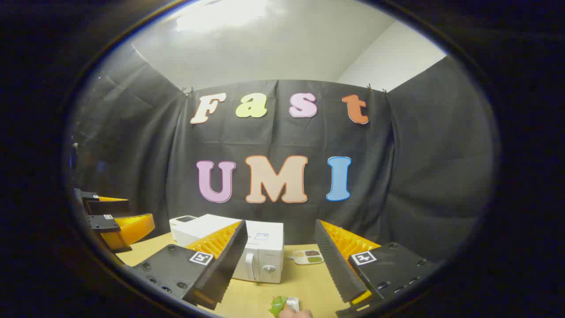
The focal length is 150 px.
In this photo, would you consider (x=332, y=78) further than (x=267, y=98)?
Yes

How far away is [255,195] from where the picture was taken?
33.28 inches

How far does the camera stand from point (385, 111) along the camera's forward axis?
86.5 centimetres

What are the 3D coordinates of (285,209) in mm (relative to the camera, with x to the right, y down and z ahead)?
(12, 330, 833)

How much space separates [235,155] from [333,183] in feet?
2.180

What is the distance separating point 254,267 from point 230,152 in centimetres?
76.7

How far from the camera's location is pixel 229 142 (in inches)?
35.18

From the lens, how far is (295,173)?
85.4cm

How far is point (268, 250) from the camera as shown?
0.383m

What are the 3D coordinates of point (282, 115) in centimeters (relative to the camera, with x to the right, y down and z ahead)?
(-0.7, -35.6, 90.6)

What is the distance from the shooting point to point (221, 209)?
2.751 ft

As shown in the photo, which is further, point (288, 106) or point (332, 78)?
point (332, 78)

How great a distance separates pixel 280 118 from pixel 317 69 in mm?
1770

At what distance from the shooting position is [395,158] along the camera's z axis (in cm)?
79.3

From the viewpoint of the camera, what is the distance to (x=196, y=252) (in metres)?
0.065

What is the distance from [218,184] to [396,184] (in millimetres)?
1232

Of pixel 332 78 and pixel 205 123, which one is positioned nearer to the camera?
pixel 205 123

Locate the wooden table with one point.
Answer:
[309, 282]
